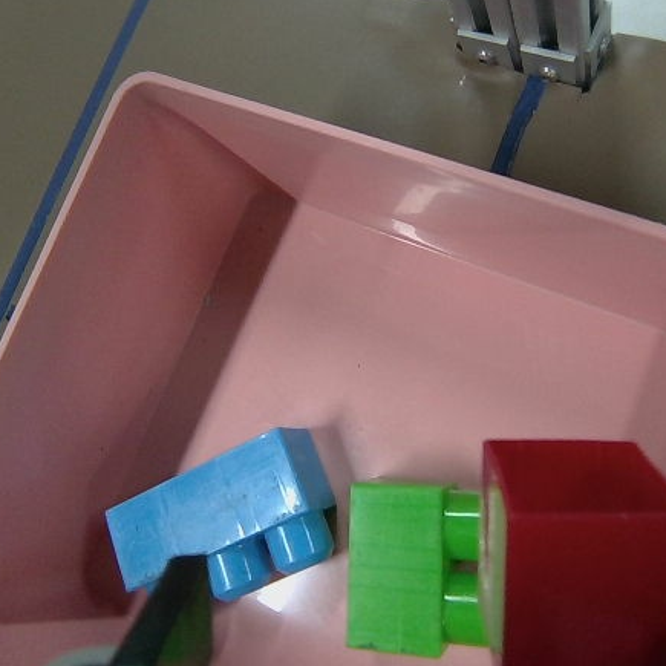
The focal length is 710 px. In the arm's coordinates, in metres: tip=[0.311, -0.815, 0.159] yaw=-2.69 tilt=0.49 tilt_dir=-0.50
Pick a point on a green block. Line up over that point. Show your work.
Green block: pixel (414, 605)
Going straight down, the gripper lands at: (508, 541)
Offset right in the image ≈ -0.032 m
Offset up in the image ≈ -0.021 m
Image right, in the arm's axes = (cos(yaw), sin(yaw)) = (cos(-2.69), sin(-2.69)) = (-0.900, -0.436)
Image up, in the arm's axes = (-sin(yaw), cos(yaw)) = (0.436, -0.900)
Move = offset right × image right + offset up × image up = -0.032 × (-0.900, -0.436) + (-0.021) × (0.436, -0.900) = (0.020, 0.033) m
New position = tip + move = (0.311, -0.815) + (0.020, 0.033) = (0.331, -0.782) m
Distance to move = √(0.020² + 0.033²) = 0.039 m
Lined up to begin with (within 0.02 m)? 0.039 ≥ 0.02, so no
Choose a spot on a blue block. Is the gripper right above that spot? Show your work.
Blue block: pixel (247, 510)
Going straight down, the gripper lands at: (508, 541)
Offset right in the image ≈ -0.104 m
Offset up in the image ≈ 0.015 m
Image right, in the arm's axes = (cos(yaw), sin(yaw)) = (cos(-2.69), sin(-2.69)) = (-0.900, -0.436)
Image up, in the arm's axes = (-sin(yaw), cos(yaw)) = (0.436, -0.900)
Move = offset right × image right + offset up × image up = -0.104 × (-0.900, -0.436) + 0.015 × (0.436, -0.900) = (0.100, 0.032) m
New position = tip + move = (0.311, -0.815) + (0.100, 0.032) = (0.411, -0.783) m
Distance to move = √(0.100² + 0.032²) = 0.105 m
Lined up (within 0.02 m)? 0.105 ≥ 0.02, so no
